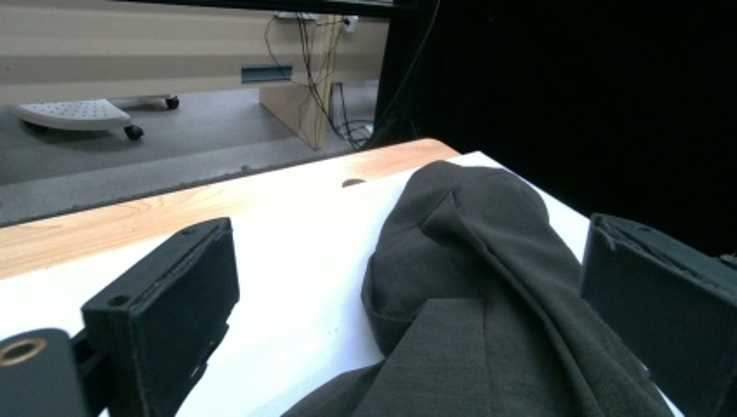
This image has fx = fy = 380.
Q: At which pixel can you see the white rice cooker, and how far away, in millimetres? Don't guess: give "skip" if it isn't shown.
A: skip
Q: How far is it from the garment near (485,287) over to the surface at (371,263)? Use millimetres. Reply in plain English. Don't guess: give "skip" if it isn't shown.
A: The estimated distance from the surface at (371,263) to the garment near (485,287) is 102 millimeters.
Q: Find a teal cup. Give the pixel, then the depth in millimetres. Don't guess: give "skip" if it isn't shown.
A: skip
